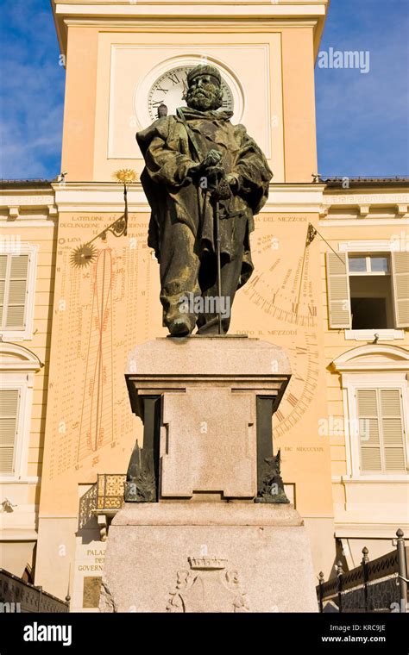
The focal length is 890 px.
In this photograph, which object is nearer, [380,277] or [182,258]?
[182,258]

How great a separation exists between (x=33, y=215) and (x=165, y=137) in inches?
584

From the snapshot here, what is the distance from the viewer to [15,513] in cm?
1847

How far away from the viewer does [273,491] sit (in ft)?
18.9

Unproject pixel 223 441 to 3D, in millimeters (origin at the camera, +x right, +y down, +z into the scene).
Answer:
(127, 748, 5836)

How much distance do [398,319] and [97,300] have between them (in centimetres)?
682

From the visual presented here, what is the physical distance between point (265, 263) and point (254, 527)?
1500cm

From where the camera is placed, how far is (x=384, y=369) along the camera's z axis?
1972 cm

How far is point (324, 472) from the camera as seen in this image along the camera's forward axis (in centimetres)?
1848

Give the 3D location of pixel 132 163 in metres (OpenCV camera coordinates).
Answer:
(-1.71, -3.91, 21.19)

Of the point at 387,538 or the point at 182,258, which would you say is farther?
the point at 387,538

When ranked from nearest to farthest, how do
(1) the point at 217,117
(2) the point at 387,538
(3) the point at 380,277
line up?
(1) the point at 217,117 → (2) the point at 387,538 → (3) the point at 380,277

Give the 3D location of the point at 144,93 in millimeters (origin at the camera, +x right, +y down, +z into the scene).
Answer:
(-1472, -5750, 21891)

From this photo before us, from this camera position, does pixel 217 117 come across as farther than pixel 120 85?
No

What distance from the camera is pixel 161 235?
22.5ft

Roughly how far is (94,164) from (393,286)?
299 inches

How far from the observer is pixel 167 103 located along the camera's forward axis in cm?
2202

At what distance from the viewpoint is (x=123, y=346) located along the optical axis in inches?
760

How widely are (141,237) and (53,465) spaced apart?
5.56 metres

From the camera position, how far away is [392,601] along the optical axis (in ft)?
25.1

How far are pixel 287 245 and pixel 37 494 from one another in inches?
308

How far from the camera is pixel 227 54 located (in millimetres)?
22375

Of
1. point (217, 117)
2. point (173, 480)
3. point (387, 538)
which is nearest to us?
point (173, 480)
